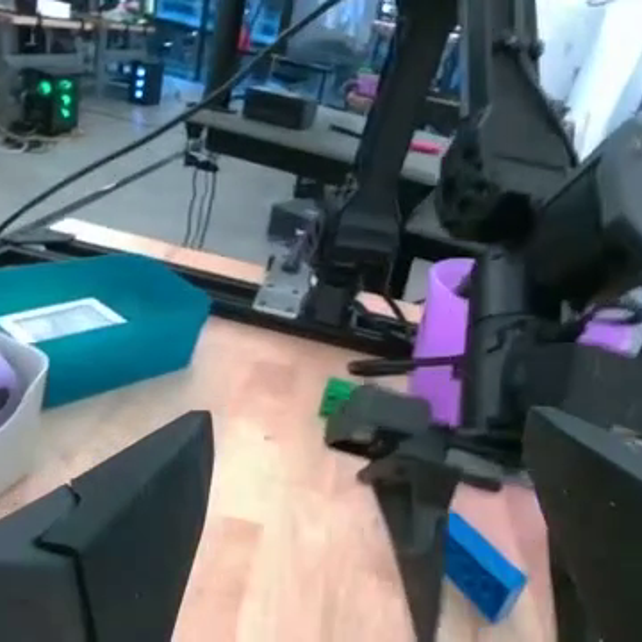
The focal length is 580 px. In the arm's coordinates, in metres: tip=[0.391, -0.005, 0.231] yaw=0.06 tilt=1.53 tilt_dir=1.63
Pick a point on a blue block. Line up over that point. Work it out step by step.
Blue block: at (491, 580)
Where the gripper would land: below the image
Error right in the image ≈ 0.147 m
Error up in the image ≈ 0.178 m
Image right, in the arm's axes = (cos(yaw), sin(yaw)) = (cos(0.06), sin(0.06)) = (0.998, 0.060)
Image up, in the arm's axes = (-sin(yaw), cos(yaw)) = (-0.060, 0.998)
Move = error right × image right + error up × image up = 0.147 × (0.998, 0.060) + 0.178 × (-0.060, 0.998) = (0.136, 0.186) m
Target = tip + move = (0.391, -0.005) + (0.136, 0.186) = (0.527, 0.181) m
Distance to move = √(0.136² + 0.186²) = 0.230 m
Already lined up (within 0.02 m)? 0.230 ≥ 0.02, so no
